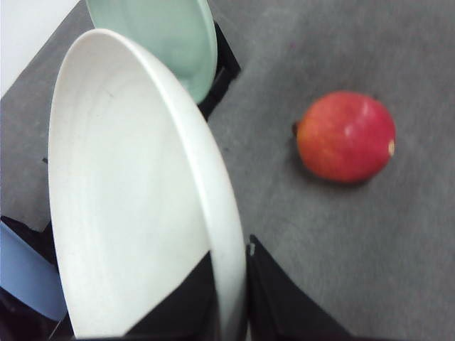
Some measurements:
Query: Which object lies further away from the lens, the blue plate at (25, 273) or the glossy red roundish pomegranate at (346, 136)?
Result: The blue plate.
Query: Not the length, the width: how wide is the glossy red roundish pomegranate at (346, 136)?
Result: 81 millimeters.
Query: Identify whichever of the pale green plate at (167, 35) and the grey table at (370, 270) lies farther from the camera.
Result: The pale green plate.
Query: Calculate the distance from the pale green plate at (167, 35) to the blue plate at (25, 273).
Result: 304 millimeters.
